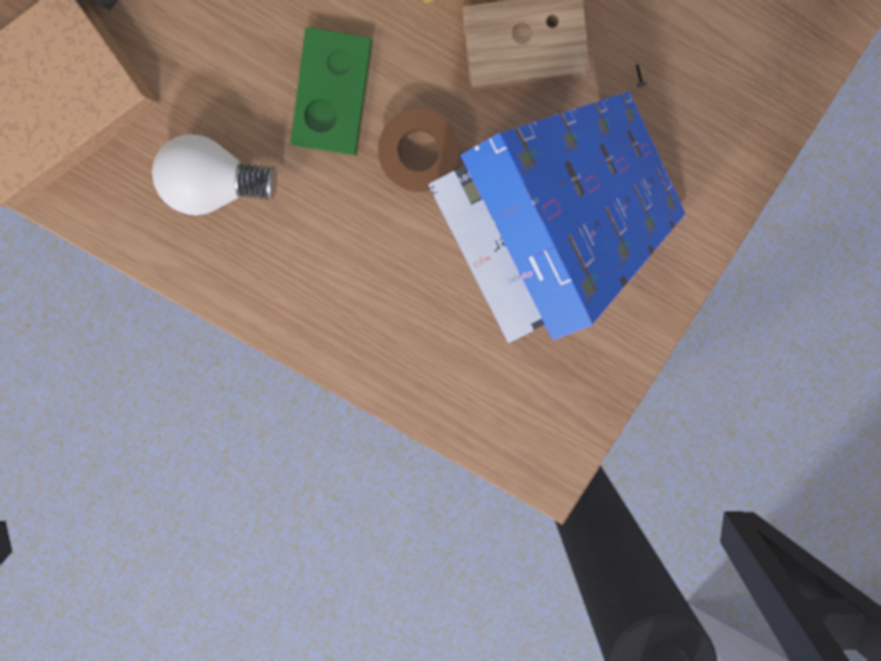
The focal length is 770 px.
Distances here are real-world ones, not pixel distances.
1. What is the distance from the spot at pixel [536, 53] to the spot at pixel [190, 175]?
26.9 cm.
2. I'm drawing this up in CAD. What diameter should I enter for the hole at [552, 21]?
1.0 cm.
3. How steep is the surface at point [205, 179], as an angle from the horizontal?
33 deg.
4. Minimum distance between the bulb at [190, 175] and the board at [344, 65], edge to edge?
2.4 cm.
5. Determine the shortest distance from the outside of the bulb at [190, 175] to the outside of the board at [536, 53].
15.9 cm.
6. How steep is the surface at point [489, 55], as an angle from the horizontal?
0 deg.
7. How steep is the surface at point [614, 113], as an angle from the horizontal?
61 deg.
